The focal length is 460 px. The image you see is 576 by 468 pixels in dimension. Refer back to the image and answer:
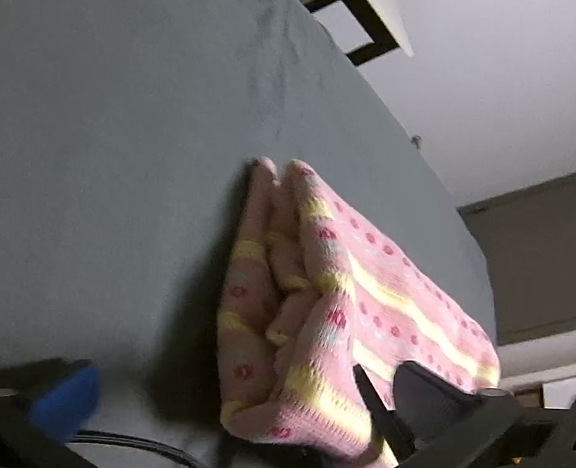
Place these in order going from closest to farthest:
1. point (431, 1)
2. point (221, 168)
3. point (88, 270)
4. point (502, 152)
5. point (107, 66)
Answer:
point (88, 270), point (107, 66), point (221, 168), point (431, 1), point (502, 152)

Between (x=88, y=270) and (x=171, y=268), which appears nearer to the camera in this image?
(x=88, y=270)

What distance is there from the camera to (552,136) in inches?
83.69

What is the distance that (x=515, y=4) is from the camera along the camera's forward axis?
1.528m

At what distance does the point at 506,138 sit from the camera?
2.175 metres

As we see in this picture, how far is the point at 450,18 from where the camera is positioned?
162.2 centimetres

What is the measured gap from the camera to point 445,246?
22.62 inches

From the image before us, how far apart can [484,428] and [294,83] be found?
0.896ft

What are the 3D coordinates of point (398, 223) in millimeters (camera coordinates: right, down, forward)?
(101, -10, 423)

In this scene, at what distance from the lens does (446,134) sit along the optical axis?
218.5 cm

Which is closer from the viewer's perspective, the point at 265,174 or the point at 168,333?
the point at 168,333

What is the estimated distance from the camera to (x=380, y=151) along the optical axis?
43.2 cm

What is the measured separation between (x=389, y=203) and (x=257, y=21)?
199 mm

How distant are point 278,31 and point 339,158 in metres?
0.103

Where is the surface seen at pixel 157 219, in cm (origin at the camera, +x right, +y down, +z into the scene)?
(-4.9, -0.6, 17.3)

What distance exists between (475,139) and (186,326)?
2304 millimetres

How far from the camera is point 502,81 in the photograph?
6.134ft
